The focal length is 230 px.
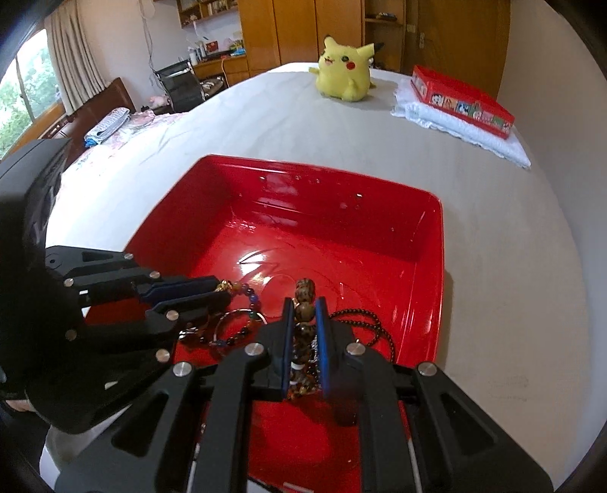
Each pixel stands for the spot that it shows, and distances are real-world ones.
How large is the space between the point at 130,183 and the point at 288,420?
0.454 m

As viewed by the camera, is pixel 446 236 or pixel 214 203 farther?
pixel 214 203

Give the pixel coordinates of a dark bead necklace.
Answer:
(364, 318)

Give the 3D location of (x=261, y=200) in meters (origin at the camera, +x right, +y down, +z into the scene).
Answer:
(-0.049, -0.054, 0.256)

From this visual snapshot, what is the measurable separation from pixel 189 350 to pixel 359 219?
20.3 cm

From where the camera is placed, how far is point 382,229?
0.222 m

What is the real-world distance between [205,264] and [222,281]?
0.260 feet

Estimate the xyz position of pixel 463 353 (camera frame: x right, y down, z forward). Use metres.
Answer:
(0.139, 0.092, 0.155)

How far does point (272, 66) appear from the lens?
1.636 m

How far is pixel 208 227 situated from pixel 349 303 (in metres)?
0.177

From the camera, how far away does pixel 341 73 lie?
0.384 metres

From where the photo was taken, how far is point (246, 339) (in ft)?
0.593

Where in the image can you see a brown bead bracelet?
[305,299]

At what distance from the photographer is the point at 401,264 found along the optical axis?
0.212 metres

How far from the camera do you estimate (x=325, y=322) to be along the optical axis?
0.318 feet

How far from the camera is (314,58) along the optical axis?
1.471m

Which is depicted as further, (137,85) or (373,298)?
(137,85)

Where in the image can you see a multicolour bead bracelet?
(249, 294)

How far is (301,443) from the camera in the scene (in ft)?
0.427

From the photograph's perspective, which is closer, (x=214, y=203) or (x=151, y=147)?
(x=214, y=203)
